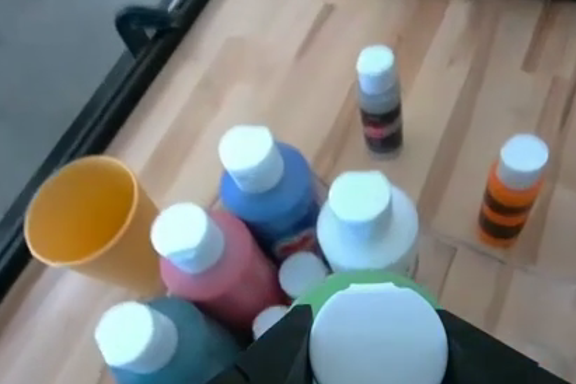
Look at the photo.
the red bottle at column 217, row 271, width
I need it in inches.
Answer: About 1.8 inches across.
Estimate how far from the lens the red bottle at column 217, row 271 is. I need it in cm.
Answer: It's about 21.9 centimetres away.
